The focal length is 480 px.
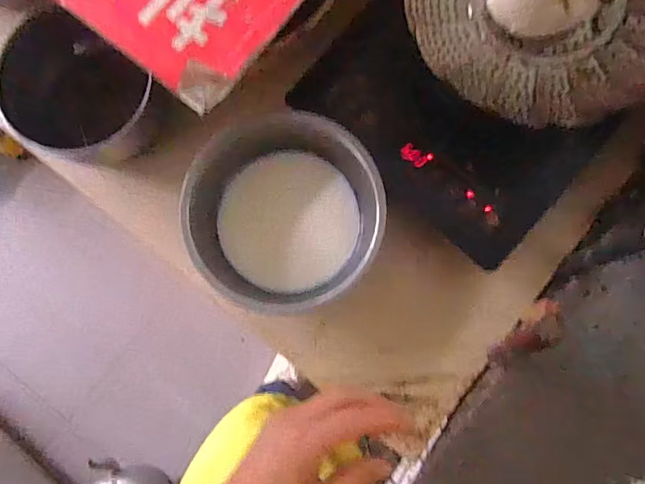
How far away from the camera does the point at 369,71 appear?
53.6 centimetres

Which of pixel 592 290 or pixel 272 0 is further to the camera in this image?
pixel 592 290

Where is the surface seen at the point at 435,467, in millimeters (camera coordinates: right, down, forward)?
(124, 250, 522)

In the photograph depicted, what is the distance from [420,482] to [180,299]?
98.9 cm

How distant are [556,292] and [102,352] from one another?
1293 mm

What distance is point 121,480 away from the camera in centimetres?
121.5

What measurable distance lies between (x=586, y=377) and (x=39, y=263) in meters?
1.479

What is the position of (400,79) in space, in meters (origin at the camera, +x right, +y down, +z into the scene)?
(0.084, -0.174, 0.529)

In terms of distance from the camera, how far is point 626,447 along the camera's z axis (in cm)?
53.0

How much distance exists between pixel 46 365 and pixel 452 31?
146.5cm

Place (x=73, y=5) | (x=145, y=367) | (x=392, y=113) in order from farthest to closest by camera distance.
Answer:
(x=145, y=367), (x=392, y=113), (x=73, y=5)

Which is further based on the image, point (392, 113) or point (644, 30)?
point (392, 113)

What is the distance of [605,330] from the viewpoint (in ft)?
1.802

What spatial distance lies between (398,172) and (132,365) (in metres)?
1.151

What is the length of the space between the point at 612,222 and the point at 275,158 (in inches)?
15.14

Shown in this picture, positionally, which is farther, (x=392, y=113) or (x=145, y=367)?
(x=145, y=367)

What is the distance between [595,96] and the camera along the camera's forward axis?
0.427 meters

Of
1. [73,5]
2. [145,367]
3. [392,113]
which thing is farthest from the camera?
[145,367]

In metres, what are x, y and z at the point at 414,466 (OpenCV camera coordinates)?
(0.103, 0.253, 0.530)

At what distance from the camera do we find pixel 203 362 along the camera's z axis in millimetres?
1331

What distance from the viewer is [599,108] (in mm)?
422

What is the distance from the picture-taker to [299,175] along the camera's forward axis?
0.569 m

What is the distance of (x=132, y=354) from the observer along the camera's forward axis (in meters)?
1.392
